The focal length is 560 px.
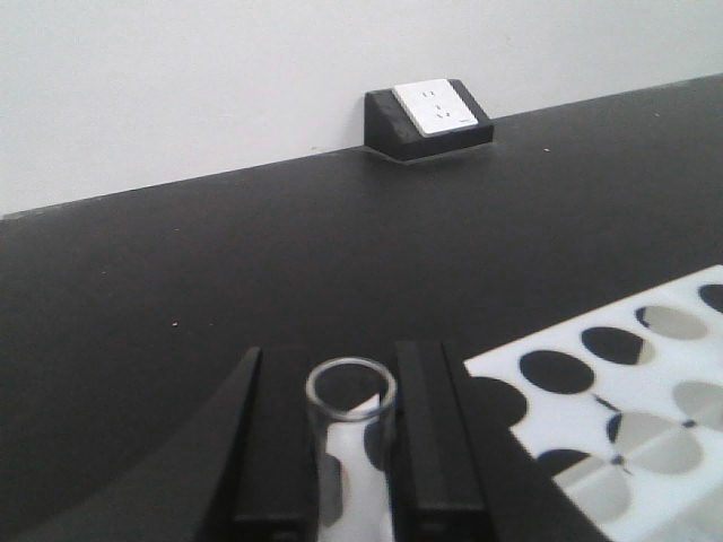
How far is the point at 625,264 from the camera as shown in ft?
1.460

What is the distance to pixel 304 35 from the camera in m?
0.642

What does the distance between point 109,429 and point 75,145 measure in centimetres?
36.1

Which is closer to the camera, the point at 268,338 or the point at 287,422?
the point at 287,422

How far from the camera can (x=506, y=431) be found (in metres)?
0.094

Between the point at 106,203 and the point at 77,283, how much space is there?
6.38 inches

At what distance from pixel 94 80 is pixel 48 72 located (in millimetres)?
40

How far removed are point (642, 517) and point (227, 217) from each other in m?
0.454

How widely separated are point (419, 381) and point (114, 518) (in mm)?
60

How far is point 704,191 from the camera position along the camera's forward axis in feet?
1.879

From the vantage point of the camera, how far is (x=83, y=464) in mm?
280

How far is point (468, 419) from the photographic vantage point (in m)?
0.097

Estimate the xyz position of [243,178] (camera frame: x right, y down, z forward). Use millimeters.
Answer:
(-121, -78, 633)

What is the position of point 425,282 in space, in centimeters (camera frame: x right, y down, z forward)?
(5.8, 2.7, 42.7)

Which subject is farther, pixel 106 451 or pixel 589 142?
pixel 589 142

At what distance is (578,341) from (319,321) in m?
0.212

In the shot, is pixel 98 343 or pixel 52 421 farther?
pixel 98 343

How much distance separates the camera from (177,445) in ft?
0.281

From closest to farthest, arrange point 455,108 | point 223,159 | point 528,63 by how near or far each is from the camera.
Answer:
point 223,159 → point 455,108 → point 528,63

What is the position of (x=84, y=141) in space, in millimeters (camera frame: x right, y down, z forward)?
(-268, -107, 565)

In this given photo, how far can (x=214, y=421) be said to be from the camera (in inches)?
3.66

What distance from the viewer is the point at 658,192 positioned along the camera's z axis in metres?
0.573

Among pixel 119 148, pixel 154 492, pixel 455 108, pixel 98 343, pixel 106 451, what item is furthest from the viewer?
pixel 455 108
